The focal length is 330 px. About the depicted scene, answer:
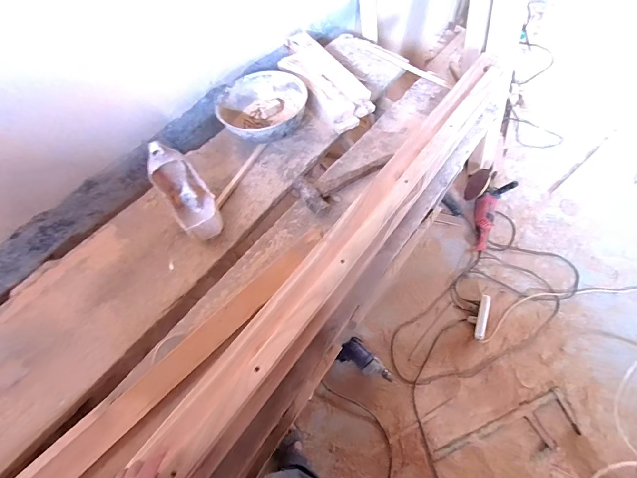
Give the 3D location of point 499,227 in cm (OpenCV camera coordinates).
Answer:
(94.7, -6.0, 171.6)

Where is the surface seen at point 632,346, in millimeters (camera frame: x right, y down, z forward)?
(1417, 484, 1469)

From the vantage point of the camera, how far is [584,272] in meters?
1.600

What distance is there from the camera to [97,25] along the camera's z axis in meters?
0.802

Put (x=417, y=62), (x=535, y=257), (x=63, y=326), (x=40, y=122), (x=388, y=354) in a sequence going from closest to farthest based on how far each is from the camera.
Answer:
(x=63, y=326)
(x=40, y=122)
(x=388, y=354)
(x=535, y=257)
(x=417, y=62)

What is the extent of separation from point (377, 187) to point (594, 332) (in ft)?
4.652

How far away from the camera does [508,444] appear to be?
1289 mm

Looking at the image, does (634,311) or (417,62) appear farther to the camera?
(417,62)

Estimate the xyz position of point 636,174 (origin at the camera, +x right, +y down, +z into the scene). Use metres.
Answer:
(1.836, -0.369, 1.895)

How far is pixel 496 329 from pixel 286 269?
45.76 inches

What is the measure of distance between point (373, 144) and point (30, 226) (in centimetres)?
100.0

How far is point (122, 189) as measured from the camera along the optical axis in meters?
1.044

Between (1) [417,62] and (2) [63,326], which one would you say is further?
(1) [417,62]

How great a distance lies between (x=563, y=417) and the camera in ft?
4.217

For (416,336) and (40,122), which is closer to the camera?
(40,122)

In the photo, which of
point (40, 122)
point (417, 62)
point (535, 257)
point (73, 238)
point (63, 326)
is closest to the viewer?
point (63, 326)

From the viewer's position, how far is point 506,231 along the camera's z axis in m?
1.707

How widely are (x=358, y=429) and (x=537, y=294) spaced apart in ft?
3.505

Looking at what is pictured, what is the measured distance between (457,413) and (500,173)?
130.6 centimetres

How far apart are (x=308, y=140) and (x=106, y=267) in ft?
2.212

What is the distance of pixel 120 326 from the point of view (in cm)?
75.2

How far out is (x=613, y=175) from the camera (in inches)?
75.13

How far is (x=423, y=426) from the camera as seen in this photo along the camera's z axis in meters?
1.287
